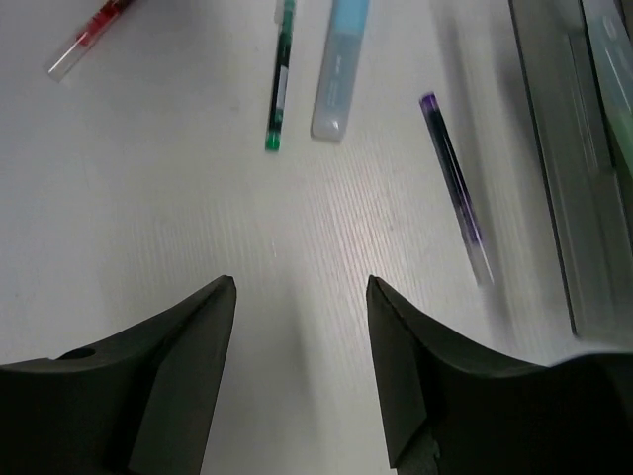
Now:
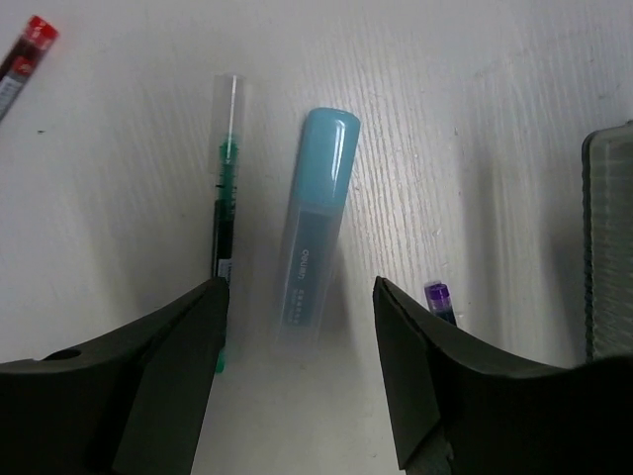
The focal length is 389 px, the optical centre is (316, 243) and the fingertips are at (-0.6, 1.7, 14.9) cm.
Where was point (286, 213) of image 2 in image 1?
[327, 32]
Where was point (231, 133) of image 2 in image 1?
out of view
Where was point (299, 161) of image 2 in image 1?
[335, 1]
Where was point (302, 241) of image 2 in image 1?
[337, 51]
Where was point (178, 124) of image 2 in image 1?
out of view
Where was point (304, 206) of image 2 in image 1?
[338, 29]
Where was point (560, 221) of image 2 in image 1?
[507, 60]
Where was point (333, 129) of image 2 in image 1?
out of view
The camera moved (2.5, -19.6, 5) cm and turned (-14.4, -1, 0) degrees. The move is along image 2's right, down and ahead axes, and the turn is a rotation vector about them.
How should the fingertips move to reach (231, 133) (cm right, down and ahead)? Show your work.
Match in image 1: out of view, so can't triangulate
Depth by eye ≈ 18.0 cm
Right of the camera = (x − centre x) × depth ÷ focal length = (231 − 316) × 18.0 ÷ 389 = -3.9 cm
Down from the camera = (y − centre y) × depth ÷ focal length = (133 − 243) × 18.0 ÷ 389 = -5.1 cm
Offset = (right, down, depth) − fingertips = (-3.9, -5.1, 18.0) − (-0.6, 1.7, 14.9) = (-3.3, -6.8, 3.1) cm
Between the fingers? no
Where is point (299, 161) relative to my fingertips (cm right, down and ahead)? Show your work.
Match in image 1: (335, 1)
Lens distortion: small
Corrected for the turn = (335, 1) rotated by (14.4, 1, 0) degrees = (347, -164)
Shift in y = -164 − 161 = -325 px
Pixels from centre = -164 − 243 = -407 px
Depth = (focal length × move down − pixels from centre × move ahead) ÷ shift = (389 × (-19.6) − (-407) × 5) ÷ (-325) = (-7624.4 − (-2035)) ÷ (-325) = -5589.4 ÷ (-325) = 17.2 cm
Right of the camera = (x − centre x) × depth ÷ focal length = (299 − 316) × 17.2 ÷ 389 = -0.8 cm
Down from the camera = (y − centre y) × depth ÷ focal length = (161 − 243) × 17.2 ÷ 389 = -3.6 cm
Offset = (right, down, depth) − fingertips = (-0.8, -3.6, 17.2) − (-0.6, 1.7, 14.9) = (-0.2, -5.3, 2.3) cm
Between the fingers? no
